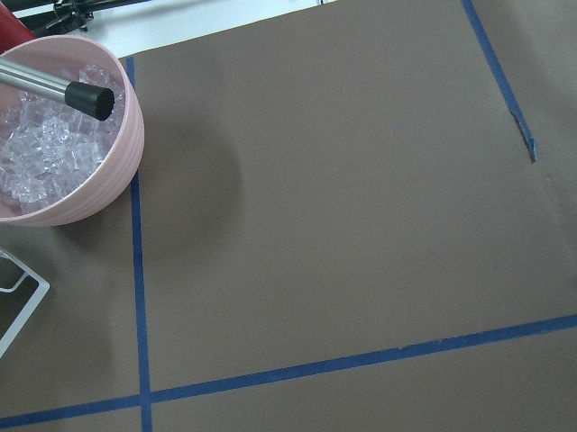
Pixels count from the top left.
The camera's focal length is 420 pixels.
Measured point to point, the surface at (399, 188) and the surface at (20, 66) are 378 millimetres apart.
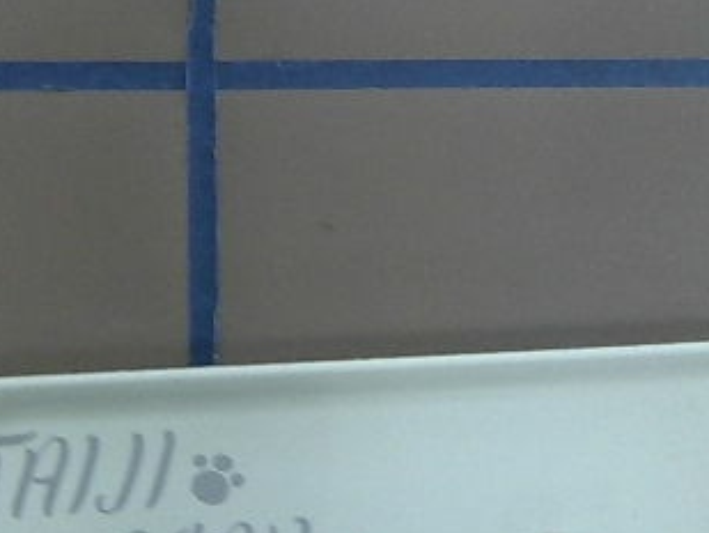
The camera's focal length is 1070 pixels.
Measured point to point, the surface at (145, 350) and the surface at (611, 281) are 156 millimetres apart.
